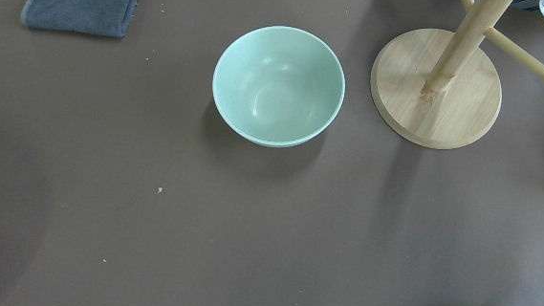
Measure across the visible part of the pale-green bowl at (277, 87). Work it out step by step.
Physical size ≈ 13.4 cm
Edges: (234, 42), (322, 130)
Size in the image = sqrt((322 - 234)^2 + (130 - 42)^2) = 124 px
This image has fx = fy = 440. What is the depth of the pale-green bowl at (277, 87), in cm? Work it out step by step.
Depth = focal length * physical size / size in the image = 440 * 13.4 / 124 = 47.5 cm
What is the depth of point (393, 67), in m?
0.513
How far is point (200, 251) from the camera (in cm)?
43.5
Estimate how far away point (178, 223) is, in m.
0.445
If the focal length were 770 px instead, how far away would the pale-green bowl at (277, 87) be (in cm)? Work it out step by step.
Depth = focal length * physical size / size in the image = 770 * 13.4 / 124 = 83.2 cm
